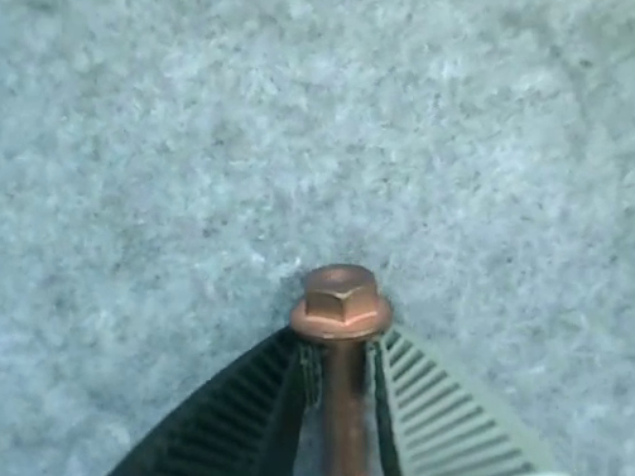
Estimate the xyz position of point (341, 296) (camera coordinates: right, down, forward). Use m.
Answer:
(0.004, 0.011, 0.106)

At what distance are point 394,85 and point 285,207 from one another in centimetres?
3.3

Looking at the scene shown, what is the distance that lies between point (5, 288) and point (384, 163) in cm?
8.3

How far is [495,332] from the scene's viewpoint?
0.401 feet

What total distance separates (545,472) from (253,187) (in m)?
0.074

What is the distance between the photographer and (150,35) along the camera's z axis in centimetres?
11.1

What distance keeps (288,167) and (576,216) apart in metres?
0.061

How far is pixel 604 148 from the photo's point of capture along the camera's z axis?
0.114m

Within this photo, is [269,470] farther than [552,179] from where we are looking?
No

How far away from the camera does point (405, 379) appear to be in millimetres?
100

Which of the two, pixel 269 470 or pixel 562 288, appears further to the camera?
pixel 562 288

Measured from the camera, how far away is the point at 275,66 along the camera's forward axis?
4.40 inches

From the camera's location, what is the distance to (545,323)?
0.122 meters

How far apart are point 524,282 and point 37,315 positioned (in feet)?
0.339

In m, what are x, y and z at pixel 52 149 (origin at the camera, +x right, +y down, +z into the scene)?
(-0.052, -0.017, 0.116)

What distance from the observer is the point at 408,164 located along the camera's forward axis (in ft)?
0.378

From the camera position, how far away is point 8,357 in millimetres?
126

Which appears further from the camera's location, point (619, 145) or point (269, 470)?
point (619, 145)

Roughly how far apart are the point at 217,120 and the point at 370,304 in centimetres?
4.7

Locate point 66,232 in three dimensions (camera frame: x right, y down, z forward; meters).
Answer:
(-0.051, -0.001, 0.120)

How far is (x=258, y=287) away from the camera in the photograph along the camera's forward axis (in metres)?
0.121
